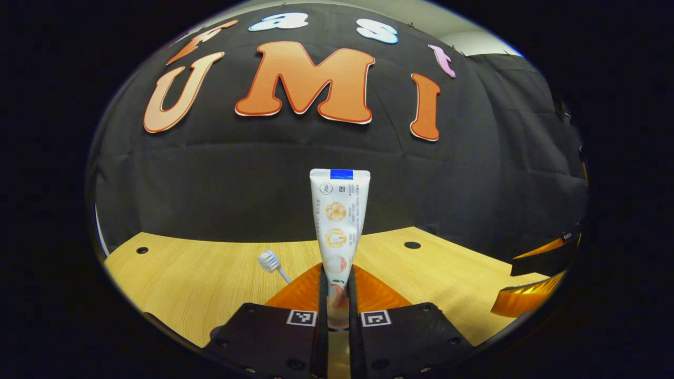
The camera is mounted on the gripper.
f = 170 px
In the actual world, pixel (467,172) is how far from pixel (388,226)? approximately 58.3 centimeters
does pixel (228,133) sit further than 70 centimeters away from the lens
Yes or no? no
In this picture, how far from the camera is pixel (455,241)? approximately 75.4 centimeters
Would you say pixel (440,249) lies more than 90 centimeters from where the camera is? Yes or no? no
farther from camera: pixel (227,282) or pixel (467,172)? pixel (467,172)
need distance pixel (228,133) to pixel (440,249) approximately 76.2 centimeters
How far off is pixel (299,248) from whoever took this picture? approximately 46.8 centimeters
